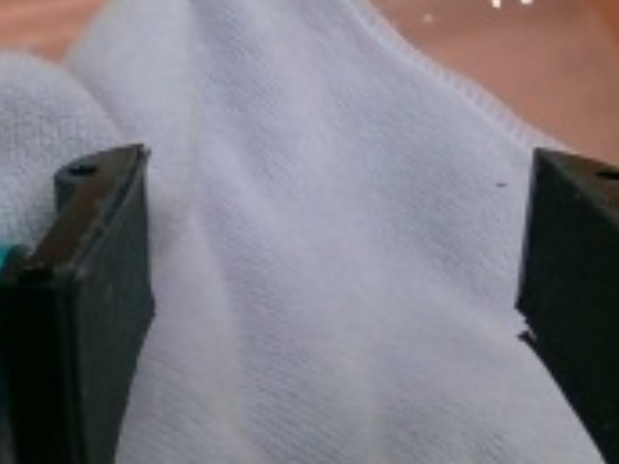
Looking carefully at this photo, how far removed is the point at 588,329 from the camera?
8.9 centimetres

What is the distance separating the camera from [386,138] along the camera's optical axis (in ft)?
0.649

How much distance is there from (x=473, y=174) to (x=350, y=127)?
0.032 meters

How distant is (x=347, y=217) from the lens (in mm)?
192

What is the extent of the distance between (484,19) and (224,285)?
11.8 cm

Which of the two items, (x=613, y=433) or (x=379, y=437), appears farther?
(x=379, y=437)

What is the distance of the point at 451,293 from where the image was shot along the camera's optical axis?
0.188 metres

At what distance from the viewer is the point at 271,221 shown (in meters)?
0.186

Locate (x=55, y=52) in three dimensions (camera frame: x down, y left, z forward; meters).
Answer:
(-0.050, 0.070, 0.209)

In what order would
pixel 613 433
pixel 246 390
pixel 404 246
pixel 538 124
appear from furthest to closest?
pixel 538 124, pixel 404 246, pixel 246 390, pixel 613 433

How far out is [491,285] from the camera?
189 mm

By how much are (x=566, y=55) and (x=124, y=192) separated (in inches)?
7.06

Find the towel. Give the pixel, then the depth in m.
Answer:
[347, 98], 0.199 m

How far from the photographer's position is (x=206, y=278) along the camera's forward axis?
6.79 inches

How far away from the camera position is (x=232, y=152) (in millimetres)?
190

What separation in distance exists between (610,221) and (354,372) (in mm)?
95

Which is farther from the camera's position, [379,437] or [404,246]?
[404,246]

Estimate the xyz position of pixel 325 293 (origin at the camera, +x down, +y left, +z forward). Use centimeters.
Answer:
(1.4, -0.3, 18.1)
